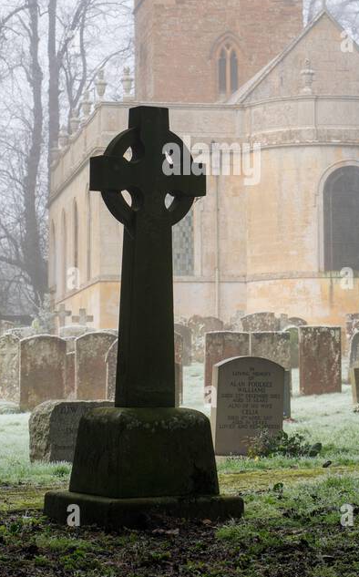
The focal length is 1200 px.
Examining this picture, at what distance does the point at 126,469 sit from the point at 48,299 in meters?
39.1

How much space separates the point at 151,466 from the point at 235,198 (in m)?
28.7

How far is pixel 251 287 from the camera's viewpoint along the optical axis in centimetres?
3460

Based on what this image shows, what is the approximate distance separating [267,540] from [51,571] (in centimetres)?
121

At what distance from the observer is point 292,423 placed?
15039 mm

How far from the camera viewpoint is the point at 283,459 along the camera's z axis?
36.1 feet

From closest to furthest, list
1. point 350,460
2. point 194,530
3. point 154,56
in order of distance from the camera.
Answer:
point 194,530, point 350,460, point 154,56

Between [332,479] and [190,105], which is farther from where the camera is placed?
[190,105]

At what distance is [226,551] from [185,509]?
3.06 ft

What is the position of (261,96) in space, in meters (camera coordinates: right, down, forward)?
(2.55, -5.94, 36.74)

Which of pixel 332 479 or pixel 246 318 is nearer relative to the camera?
pixel 332 479

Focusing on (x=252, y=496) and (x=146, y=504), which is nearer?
(x=146, y=504)

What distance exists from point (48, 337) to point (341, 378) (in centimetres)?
512

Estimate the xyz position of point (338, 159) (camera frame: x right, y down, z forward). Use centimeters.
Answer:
(456, -368, 3412)

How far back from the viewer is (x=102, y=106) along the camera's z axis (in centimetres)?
3565

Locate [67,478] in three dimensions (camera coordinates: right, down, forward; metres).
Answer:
(-0.91, 1.54, 9.97)

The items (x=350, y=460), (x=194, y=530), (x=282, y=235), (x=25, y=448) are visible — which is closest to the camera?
(x=194, y=530)

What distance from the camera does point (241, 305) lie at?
114 ft

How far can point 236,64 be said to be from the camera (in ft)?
150

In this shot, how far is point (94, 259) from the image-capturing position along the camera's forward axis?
35670 mm

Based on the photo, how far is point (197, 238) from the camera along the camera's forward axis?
116 feet

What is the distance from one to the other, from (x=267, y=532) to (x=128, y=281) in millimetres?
1791

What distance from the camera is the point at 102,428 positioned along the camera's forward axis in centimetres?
710
